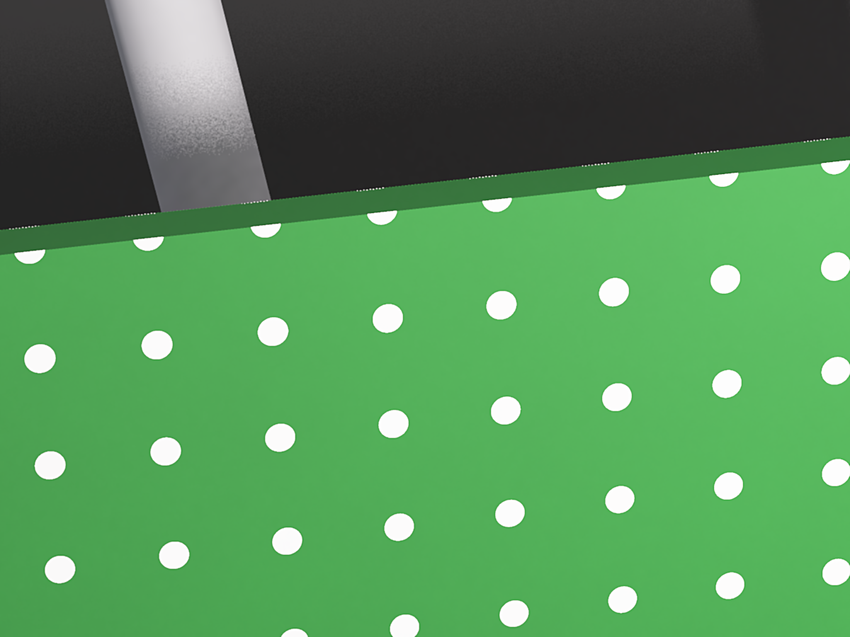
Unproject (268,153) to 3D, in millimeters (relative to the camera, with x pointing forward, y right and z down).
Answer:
(2596, -112, -118)

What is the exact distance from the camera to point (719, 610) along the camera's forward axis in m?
1.126

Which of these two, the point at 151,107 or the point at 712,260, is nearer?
the point at 712,260

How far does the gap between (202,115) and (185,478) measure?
855 mm

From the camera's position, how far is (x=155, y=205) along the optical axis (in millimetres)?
2595

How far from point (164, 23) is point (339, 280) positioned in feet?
2.781

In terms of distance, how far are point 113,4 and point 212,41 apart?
55 mm

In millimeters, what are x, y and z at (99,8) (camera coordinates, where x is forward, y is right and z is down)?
(2532, -228, -217)

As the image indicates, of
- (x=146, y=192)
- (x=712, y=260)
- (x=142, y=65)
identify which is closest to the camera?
(x=712, y=260)

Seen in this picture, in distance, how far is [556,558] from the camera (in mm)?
1108

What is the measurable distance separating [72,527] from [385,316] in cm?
11.2

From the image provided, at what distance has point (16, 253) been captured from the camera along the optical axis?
103.9cm

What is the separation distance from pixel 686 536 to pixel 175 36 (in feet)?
2.739

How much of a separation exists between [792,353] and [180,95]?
0.855 m

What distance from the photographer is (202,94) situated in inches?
75.20

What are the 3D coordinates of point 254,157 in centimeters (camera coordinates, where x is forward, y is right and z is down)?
(194.7, -9.2, -8.7)

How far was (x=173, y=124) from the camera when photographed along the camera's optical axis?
6.285 feet

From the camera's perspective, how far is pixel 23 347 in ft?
3.444

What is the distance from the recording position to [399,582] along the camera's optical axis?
43.36 inches

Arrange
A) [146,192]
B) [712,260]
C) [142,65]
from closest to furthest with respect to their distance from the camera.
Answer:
[712,260] < [142,65] < [146,192]

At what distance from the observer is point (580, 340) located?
3.550 feet

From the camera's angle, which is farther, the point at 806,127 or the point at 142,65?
the point at 806,127

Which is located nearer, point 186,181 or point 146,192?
point 186,181
